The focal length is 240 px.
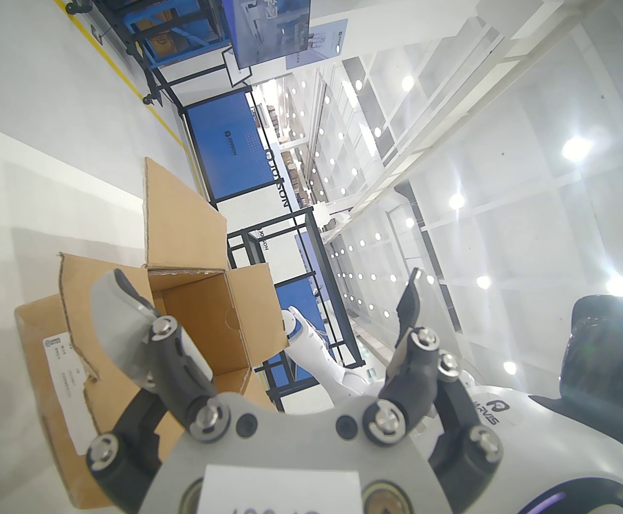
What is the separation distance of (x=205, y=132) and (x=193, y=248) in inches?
158.05

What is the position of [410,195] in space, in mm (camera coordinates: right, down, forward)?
(2347, -1458, 5674)

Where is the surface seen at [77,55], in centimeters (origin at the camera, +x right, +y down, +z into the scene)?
(-157.6, -136.8, 132.5)

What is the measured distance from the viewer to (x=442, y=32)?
312.6cm

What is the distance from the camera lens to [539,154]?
342.2cm

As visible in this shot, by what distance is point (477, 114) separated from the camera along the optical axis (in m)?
3.962

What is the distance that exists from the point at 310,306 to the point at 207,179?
247.0cm

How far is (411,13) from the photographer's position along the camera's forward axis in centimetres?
274.1

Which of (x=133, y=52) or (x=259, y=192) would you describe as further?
(x=259, y=192)

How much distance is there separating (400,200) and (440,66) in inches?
105.57

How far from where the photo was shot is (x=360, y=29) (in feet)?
9.419

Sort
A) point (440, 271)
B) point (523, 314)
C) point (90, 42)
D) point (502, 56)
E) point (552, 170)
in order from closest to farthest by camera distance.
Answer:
point (90, 42) → point (502, 56) → point (552, 170) → point (523, 314) → point (440, 271)

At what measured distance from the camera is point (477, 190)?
4.286m

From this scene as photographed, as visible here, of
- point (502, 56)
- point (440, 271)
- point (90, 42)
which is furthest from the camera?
point (440, 271)

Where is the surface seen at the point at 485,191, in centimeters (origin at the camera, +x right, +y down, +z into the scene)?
(307.5, -115.2, 418.6)

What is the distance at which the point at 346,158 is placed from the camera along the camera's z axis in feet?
20.007

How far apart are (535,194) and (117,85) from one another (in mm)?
5472

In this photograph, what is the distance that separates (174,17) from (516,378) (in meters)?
7.291

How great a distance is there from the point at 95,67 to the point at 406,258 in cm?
626.1

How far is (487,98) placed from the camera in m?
3.727

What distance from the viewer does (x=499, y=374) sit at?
4.515 metres

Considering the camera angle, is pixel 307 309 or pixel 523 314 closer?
pixel 307 309

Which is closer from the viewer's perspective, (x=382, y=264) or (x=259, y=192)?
(x=259, y=192)
